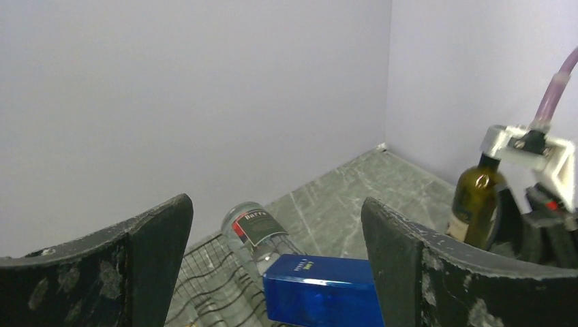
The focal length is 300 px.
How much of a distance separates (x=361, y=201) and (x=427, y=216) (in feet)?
0.522

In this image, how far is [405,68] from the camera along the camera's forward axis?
2.594 ft

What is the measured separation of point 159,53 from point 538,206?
22.39 inches

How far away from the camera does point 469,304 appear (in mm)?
63

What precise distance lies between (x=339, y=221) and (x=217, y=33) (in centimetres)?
49.9

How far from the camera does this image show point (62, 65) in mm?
460

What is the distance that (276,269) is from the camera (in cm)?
33.7

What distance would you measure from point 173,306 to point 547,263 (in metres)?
0.623

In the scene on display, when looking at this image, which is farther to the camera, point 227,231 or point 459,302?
point 227,231

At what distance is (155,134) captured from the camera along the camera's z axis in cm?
58.1

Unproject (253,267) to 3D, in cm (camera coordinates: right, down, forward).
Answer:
(-5.4, 15.8, 45.4)

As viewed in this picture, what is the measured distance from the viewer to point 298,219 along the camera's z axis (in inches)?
29.59

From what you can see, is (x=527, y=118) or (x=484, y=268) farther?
(x=527, y=118)

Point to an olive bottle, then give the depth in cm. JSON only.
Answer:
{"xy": [477, 204], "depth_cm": 49.5}

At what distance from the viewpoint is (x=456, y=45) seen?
65.1cm

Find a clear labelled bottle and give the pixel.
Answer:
[255, 227]

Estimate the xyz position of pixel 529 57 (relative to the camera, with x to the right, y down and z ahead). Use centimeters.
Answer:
(45.5, -20.3, 54.7)

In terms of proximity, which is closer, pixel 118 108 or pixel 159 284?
pixel 159 284

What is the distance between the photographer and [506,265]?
68 mm
